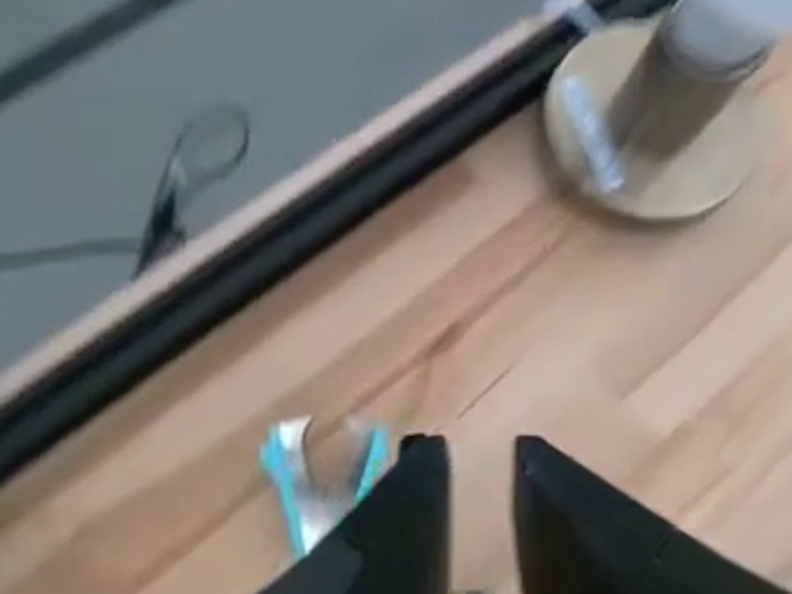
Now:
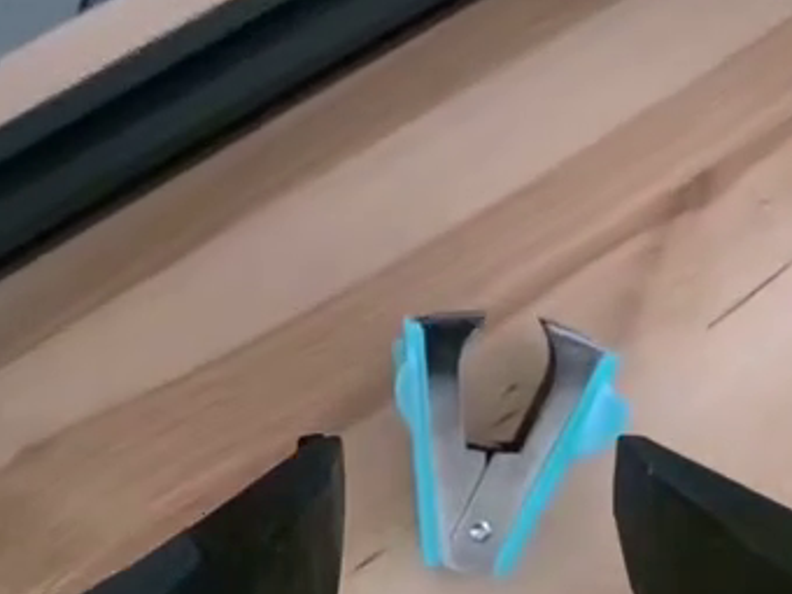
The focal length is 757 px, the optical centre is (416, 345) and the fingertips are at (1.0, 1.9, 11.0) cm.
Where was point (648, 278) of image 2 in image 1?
[424, 389]
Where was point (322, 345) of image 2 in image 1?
[236, 454]
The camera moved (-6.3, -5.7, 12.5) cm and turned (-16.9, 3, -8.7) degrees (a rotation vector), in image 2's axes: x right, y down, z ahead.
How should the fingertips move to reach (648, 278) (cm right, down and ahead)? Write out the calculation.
In image 1: (424, 389)
Lens distortion: small
Without the rotation = (424, 389) rotated by (16.9, -3, 8.7) degrees = (394, 161)
Parallax in x = 394 - 648 = -254 px
Pixels from centre = 394 - 416 = -22 px
Depth = (focal length * move right - pixels from centre * move ahead) / parallax = (757 * (-6.3) - (-22) * 12.5) / (-254) = (-4769.1 - (-275)) / (-254) = -4494.1 / (-254) = 17.7 cm
Right of the camera = (x - centre x) * depth / focal length = (648 - 416) * 17.7 / 757 = 5.4 cm
Down from the camera = (y - centre y) * depth / focal length = (278 - 345) * 17.7 / 757 = -1.6 cm
Offset = (right, down, depth) - fingertips = (5.4, -1.6, 17.7) - (1.0, 1.9, 11.0) = (4.4, -3.5, 6.7) cm
Would closing now pinch that exact spot? no
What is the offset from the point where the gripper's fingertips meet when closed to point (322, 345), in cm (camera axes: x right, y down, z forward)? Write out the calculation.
In image 1: (236, 454)
Lens distortion: small
Without the rotation = (236, 454) rotated by (16.9, -3, 8.7) degrees = (195, 197)
Parallax in y = 197 - 345 = -148 px
Pixels from centre = 197 - 345 = -148 px
Depth = (focal length * move down - pixels from centre * move ahead) / parallax = (757 * (-5.7) - (-148) * 12.5) / (-148) = (-4314.9 - (-1850)) / (-148) = -2464.9 / (-148) = 16.7 cm
Right of the camera = (x - centre x) * depth / focal length = (322 - 416) * 16.7 / 757 = -2.1 cm
Down from the camera = (y - centre y) * depth / focal length = (345 - 345) * 16.7 / 757 = 0.0 cm
Offset = (right, down, depth) - fingertips = (-2.1, 0.0, 16.7) - (1.0, 1.9, 11.0) = (-3.1, -1.9, 5.7) cm
Would closing now pinch that exact spot? no
